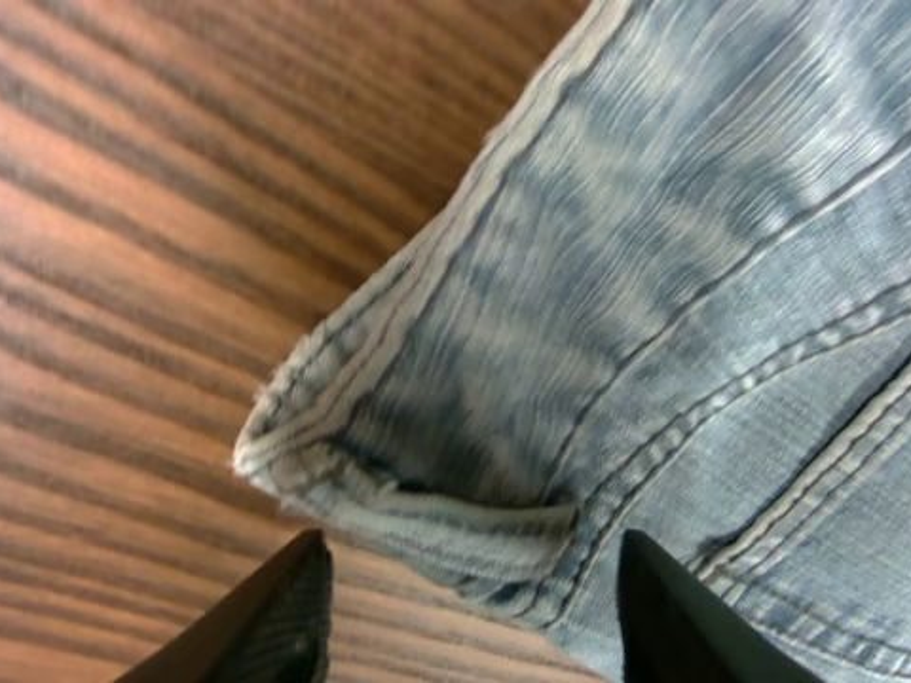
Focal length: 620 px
**Question:** please estimate depth for the denim near (716,338)
**Answer:** 3.4 in

**Question:** How should I move, left or right, to get my gripper in line with the denim near (716,338)?
**Answer:** right

**Question:** In the wrist-mounted camera's picture, how far above or below the tool's aim does the denim near (716,338) appear?
**Answer:** 1.4 in up

